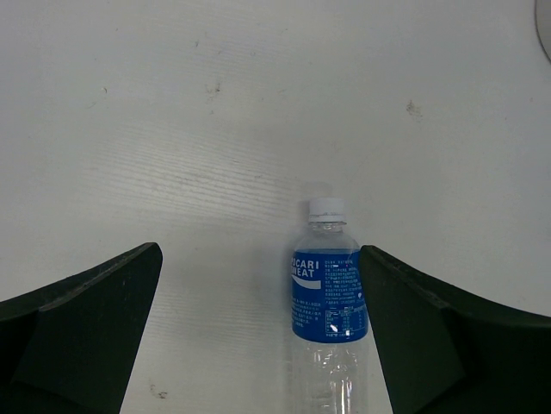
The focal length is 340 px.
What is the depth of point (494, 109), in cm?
34.6
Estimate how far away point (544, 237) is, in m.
0.354
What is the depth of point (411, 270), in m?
0.109
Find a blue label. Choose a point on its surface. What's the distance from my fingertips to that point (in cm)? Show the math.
Where the fingertips would meet: at (259, 250), depth ≈ 14.9 cm
Blue label: at (330, 310), depth ≈ 25.3 cm
Ahead = object depth - fingertip depth = 25.3 - 14.9 = 10.4 cm
Right of the fingertips ≈ 4.9 cm
Down from the fingertips ≈ 5.7 cm
Total distance = sqrt(ahead^2 + right^2 + down^2) = sqrt(10.4^2 + 4.9^2 + 5.7^2) = 12.8 cm
